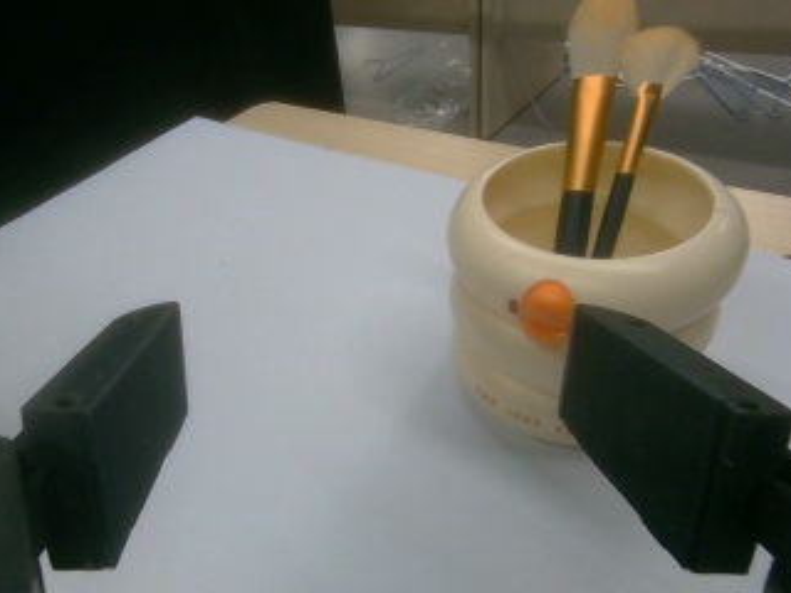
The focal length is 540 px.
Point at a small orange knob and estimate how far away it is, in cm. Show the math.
Position in the image: (547, 310)
Endpoints: (528, 332), (570, 294)
Size in the image = √((570 − 528)² + (332 − 294)²) = 57 px
Real size ≈ 1.8 cm
Depth = focal length × real size / size in the image = 540 × 1.8 / 57 = 17.1 cm
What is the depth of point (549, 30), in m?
1.416
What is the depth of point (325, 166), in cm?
45.3
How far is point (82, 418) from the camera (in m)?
0.065
